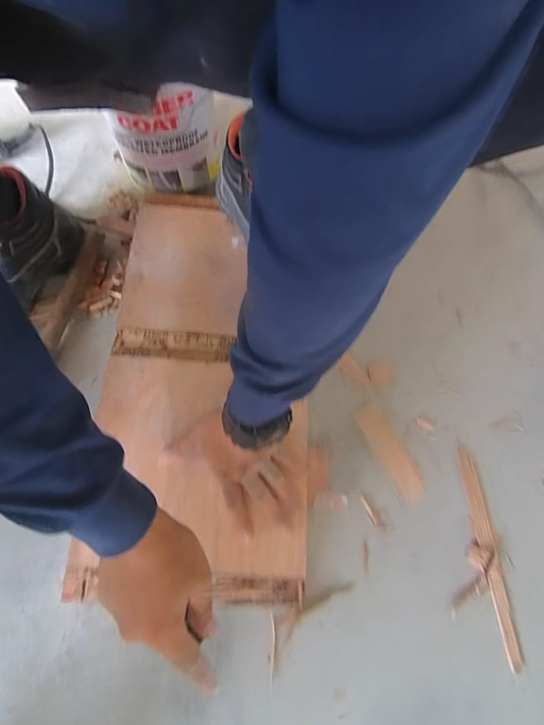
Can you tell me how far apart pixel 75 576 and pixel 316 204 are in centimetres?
45.9

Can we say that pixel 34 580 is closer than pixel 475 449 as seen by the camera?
Yes

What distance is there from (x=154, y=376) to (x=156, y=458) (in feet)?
0.365

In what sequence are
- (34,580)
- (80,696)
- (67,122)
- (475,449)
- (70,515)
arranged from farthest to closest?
(67,122) > (475,449) > (34,580) > (80,696) > (70,515)

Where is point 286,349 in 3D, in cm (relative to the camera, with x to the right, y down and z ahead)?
(1.0, -0.9, 25.0)

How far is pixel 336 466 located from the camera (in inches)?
18.25

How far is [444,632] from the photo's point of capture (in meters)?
0.403

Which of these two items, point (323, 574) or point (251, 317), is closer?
point (251, 317)

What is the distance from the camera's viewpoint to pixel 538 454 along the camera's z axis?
476 millimetres

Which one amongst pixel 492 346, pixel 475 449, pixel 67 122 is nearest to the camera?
pixel 475 449

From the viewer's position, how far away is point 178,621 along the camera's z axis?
0.283 metres

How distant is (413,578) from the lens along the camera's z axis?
0.424m

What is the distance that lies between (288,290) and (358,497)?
0.336 m

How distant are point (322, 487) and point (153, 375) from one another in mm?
270

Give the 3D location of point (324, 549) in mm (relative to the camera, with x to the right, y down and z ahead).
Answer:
(64, 227, 424)

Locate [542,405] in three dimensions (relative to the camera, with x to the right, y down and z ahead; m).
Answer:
(0.383, 0.060, 0.496)

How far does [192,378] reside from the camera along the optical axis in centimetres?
47.8

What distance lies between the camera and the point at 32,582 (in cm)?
41.2

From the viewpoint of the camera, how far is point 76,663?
386 millimetres

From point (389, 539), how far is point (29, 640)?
0.430 meters

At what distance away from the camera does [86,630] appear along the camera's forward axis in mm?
401

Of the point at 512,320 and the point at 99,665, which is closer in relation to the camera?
the point at 99,665

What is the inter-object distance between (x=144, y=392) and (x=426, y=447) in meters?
0.388
